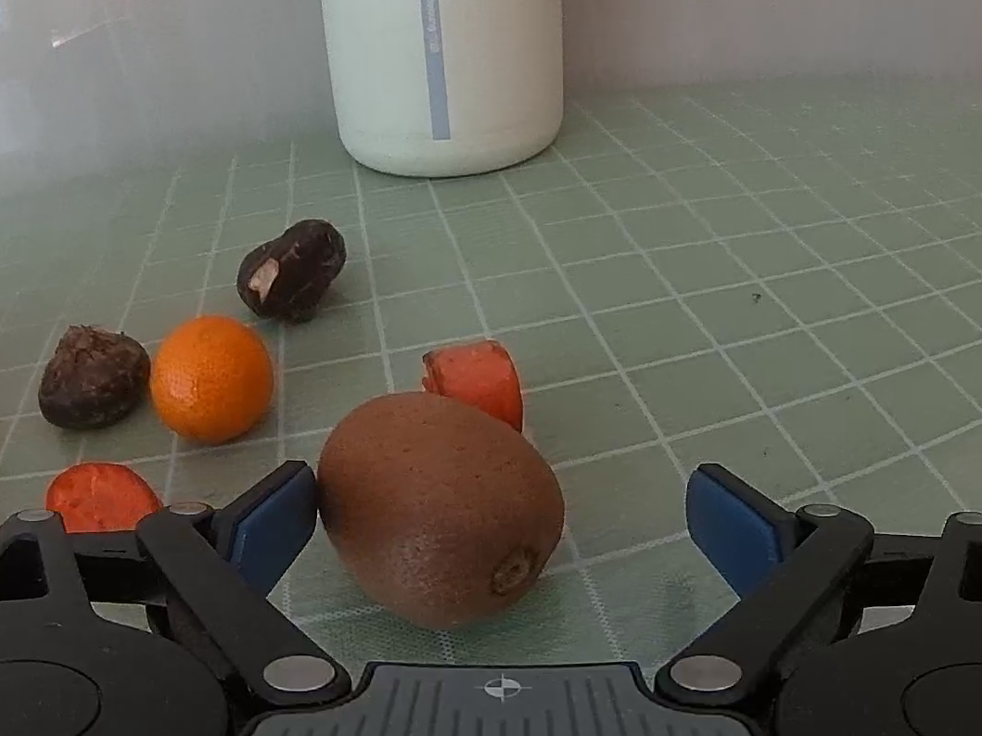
Would the lens need a shorter focus distance for the kiwi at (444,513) than for the dark wrinkled fruit at (94,379)?
A) no
B) yes
B
Filling the blank in 'the kiwi is to the ___ of the small orange fruit at (212,367)', which word makes it false, left or right?
A) left
B) right
A
Picture this frame reflected across its vertical center line. On which side of the dark wrinkled fruit at (94,379), left or right, does the kiwi land?
A) left
B) right
A
With fake shallow focus locked on the nearest part of the scene, which of the kiwi or the dark wrinkled fruit at (94,379) would look crisper?
A) the kiwi
B) the dark wrinkled fruit
A
